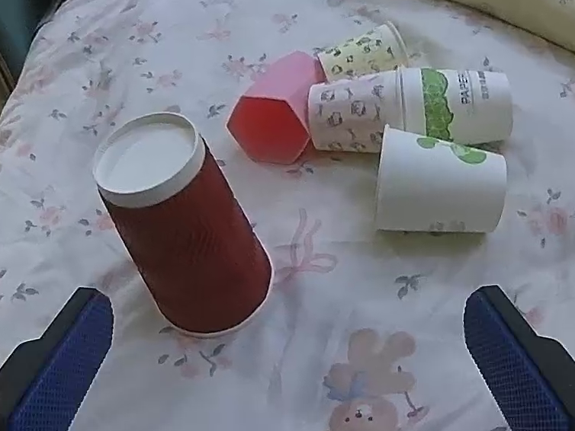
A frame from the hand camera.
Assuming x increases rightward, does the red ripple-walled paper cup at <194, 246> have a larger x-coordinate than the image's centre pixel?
No.

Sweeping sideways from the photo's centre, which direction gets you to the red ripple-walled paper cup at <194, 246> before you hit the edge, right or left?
Left.

